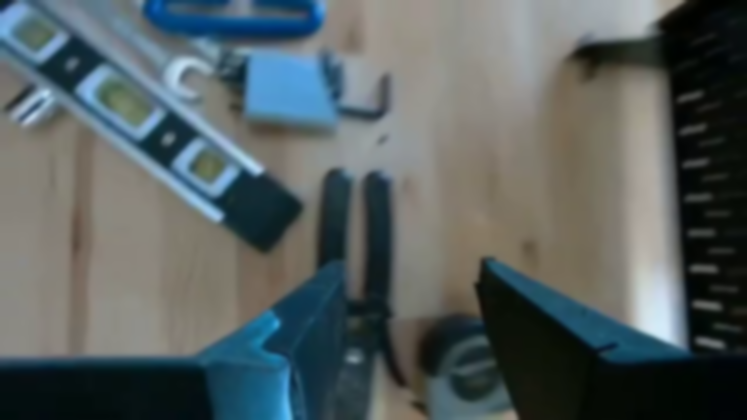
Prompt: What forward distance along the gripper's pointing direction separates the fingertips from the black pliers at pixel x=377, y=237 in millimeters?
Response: Ignoring sideways offset, the black pliers at pixel x=377, y=237 are ahead of the fingertips along the approach axis by 123 millimeters.

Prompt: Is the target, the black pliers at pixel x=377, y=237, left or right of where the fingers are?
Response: To reach the black pliers at pixel x=377, y=237, the hand has to go left.

